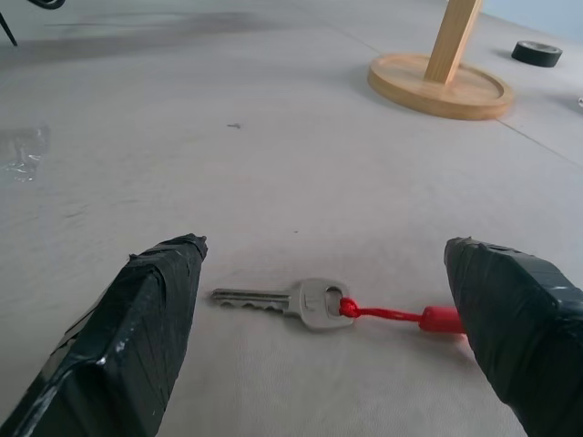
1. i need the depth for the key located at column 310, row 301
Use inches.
5.4 in
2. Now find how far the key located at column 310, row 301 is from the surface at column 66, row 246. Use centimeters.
10.4 cm
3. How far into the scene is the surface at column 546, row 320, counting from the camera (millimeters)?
62 mm
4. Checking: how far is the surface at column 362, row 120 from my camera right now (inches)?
10.6 in
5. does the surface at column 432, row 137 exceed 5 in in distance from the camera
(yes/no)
yes
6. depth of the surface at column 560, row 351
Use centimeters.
5.9 cm
